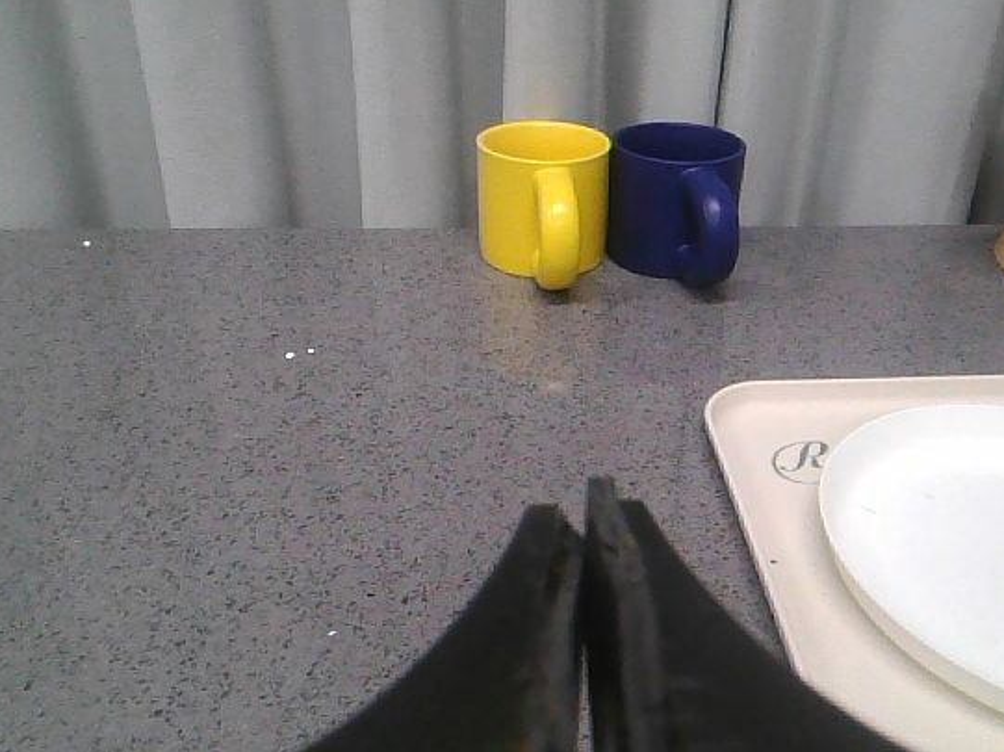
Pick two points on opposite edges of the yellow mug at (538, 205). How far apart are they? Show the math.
Actual size ≈ 8.3 cm
Edges: (479, 205), (605, 205)
Apparent size = 605 - 479 = 126 px
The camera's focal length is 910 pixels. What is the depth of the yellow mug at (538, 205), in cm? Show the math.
Distance from the camera = focal length * actual size / apparent size = 910 * 8.3 / 126 = 59.9 cm
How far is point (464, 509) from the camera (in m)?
0.396
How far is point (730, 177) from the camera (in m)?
0.577
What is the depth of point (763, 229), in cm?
68.8
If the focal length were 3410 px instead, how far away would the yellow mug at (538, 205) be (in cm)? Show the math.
Distance from the camera = focal length * actual size / apparent size = 3410 * 8.3 / 126 = 224.6 cm
